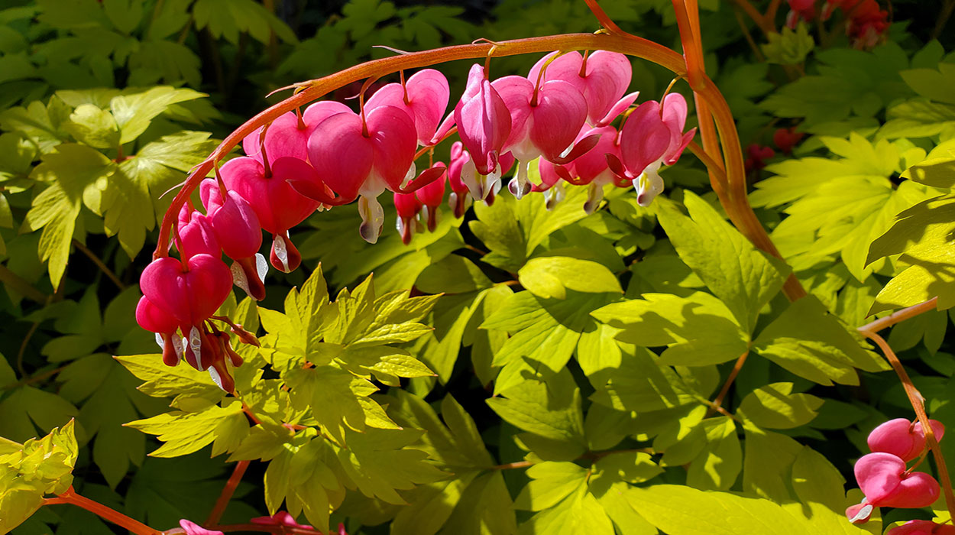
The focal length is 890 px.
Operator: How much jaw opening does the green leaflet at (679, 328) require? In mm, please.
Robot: 21 millimetres
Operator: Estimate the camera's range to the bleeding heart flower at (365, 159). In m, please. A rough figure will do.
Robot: 0.20 metres
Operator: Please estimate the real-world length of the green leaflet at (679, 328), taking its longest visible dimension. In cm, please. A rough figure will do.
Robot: 5 centimetres
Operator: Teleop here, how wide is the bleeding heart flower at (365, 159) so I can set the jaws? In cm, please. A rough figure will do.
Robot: 2 centimetres
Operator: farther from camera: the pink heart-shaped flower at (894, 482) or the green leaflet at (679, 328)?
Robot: the green leaflet
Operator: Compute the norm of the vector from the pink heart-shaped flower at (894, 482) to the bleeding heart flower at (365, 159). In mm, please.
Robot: 150 millimetres
